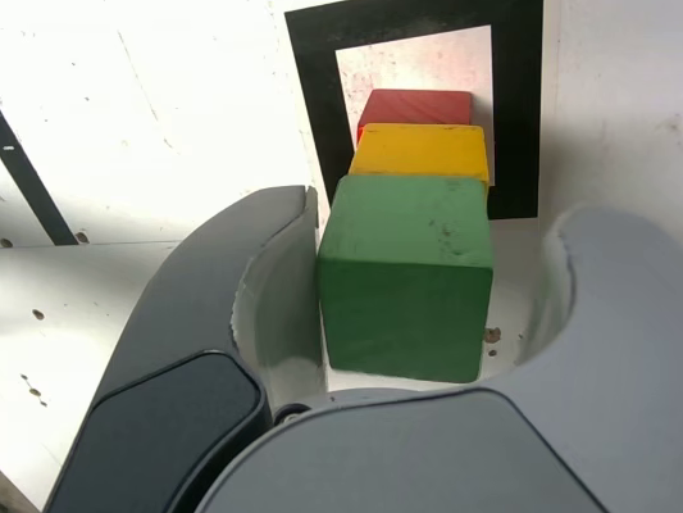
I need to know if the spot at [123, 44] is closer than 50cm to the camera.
yes
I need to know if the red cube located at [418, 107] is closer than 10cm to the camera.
no
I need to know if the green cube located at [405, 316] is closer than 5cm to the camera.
no
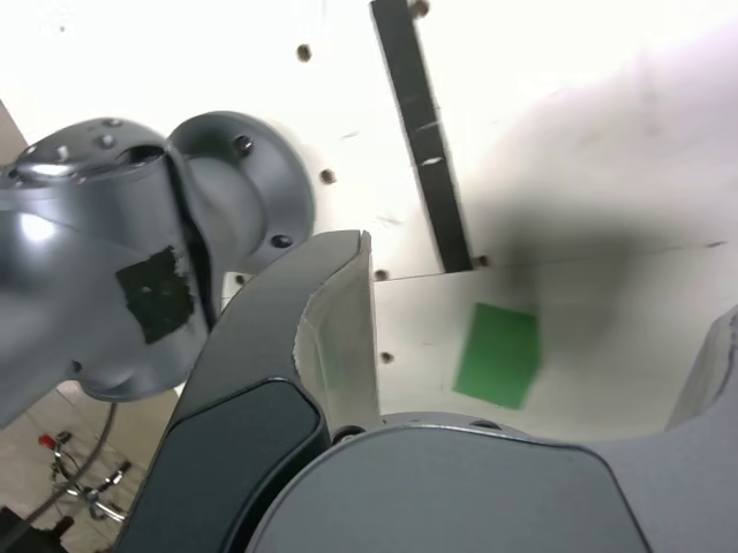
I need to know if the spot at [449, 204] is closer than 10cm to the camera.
no
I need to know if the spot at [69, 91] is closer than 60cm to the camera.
yes
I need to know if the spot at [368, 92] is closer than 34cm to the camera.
yes
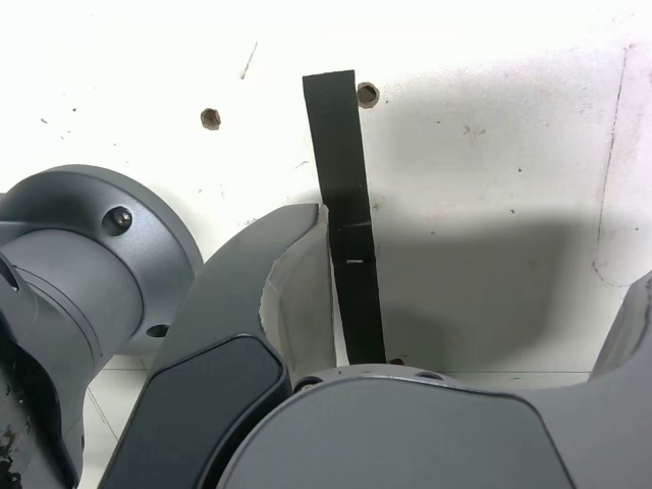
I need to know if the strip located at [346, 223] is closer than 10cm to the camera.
no
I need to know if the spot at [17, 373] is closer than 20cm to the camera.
yes
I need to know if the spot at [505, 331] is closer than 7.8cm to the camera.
no
